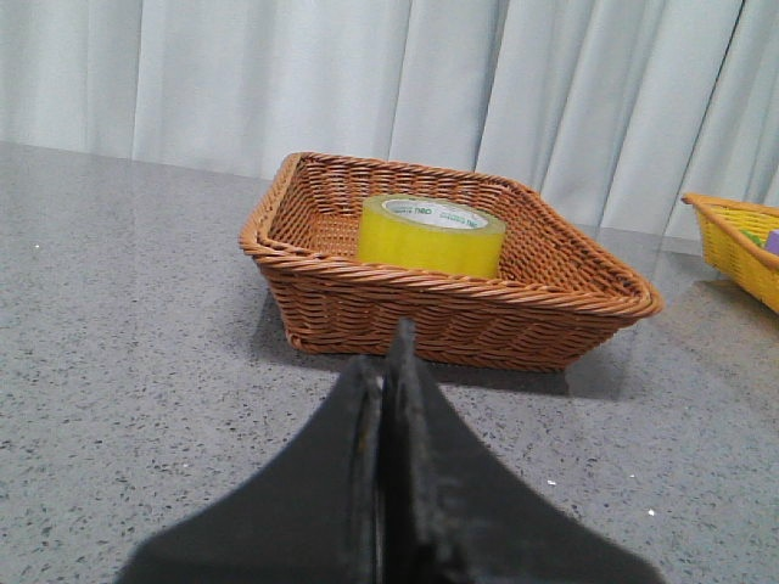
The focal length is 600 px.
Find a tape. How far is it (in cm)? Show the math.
Position in the image: (407, 231)
Edges: (361, 225), (502, 243)
Apparent size = √((502 - 361)² + (243 - 225)²) = 142 px
True size ≈ 10.3 cm
Distance = focal length × true size / apparent size = 600 × 10.3 / 142 = 43.5 cm
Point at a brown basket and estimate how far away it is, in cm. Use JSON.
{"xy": [564, 295], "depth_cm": 31.4}
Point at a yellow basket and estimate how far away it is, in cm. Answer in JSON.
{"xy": [732, 252], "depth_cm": 59.3}
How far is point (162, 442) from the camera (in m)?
0.26
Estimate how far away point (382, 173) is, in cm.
60.7
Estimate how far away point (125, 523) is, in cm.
21.1
